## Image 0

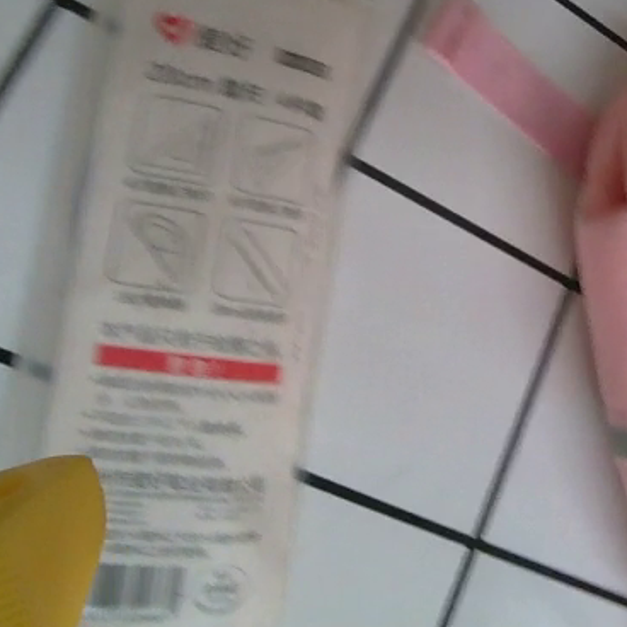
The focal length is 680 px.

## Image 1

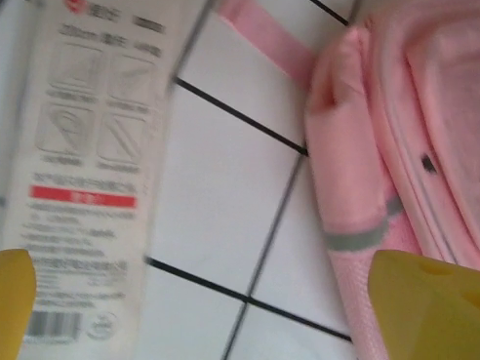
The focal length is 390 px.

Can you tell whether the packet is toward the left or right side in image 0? Left.
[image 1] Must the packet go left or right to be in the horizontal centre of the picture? Right.
